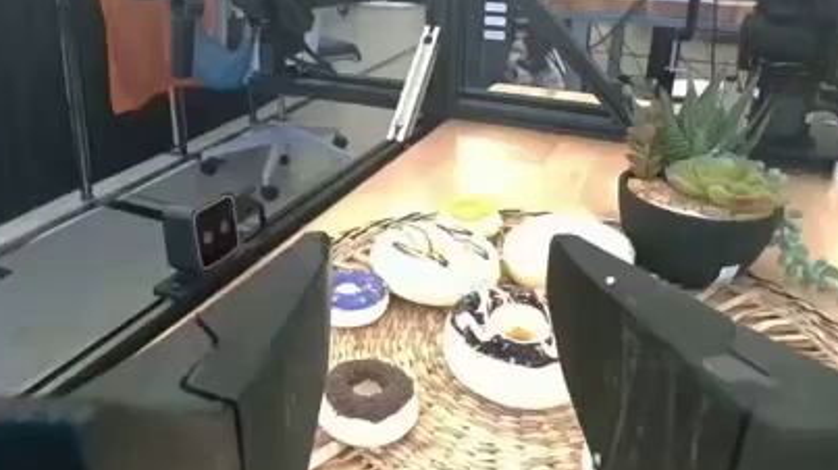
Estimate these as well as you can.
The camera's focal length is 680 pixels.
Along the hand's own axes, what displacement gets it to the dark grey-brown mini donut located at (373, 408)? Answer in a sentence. I can touch the dark grey-brown mini donut located at (373, 408) with my fingertips by moving 0.8 centimeters to the left, 16.1 centimeters down and 15.9 centimeters forward.
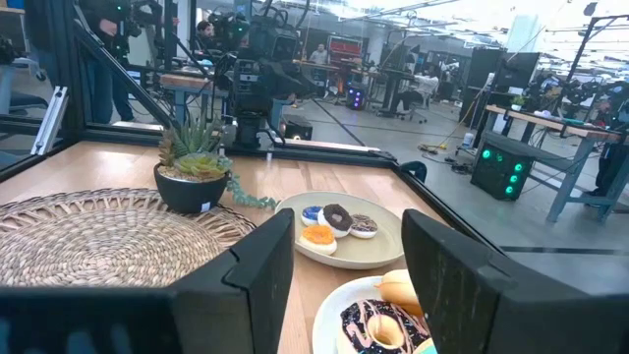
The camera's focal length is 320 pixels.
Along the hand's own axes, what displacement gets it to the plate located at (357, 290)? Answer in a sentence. I can touch the plate located at (357, 290) with my fingertips by moving 3.6 centimeters to the right, 17.8 centimeters down and 17.9 centimeters forward.
